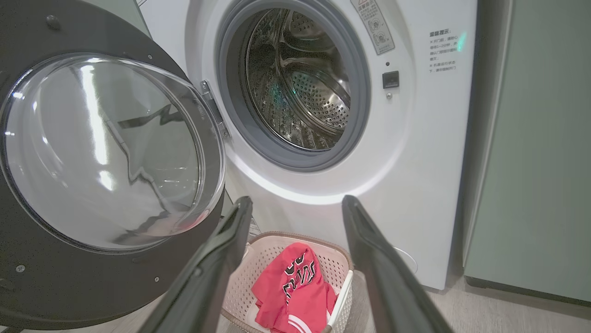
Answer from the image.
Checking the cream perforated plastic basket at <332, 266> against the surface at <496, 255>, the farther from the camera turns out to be the cream perforated plastic basket at <332, 266>.
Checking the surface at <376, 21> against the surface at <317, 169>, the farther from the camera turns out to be the surface at <317, 169>.
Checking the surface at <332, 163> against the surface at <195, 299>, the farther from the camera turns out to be the surface at <332, 163>.
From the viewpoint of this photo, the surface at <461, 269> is 55.3 centimeters away.
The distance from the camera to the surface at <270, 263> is 60.4 centimeters.
